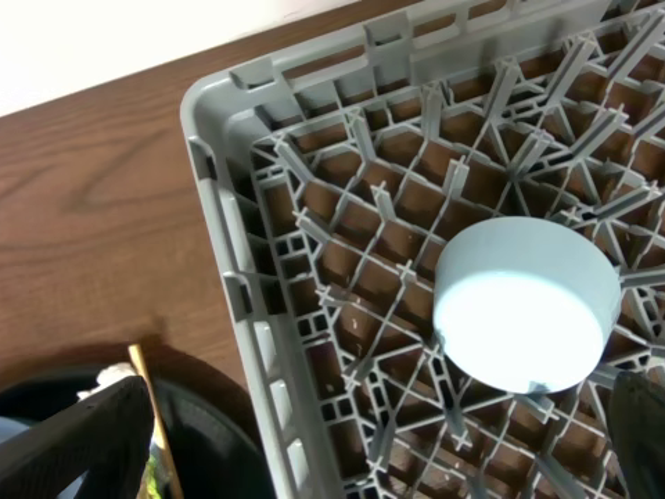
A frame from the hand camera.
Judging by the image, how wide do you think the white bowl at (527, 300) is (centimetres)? 10.5 centimetres.
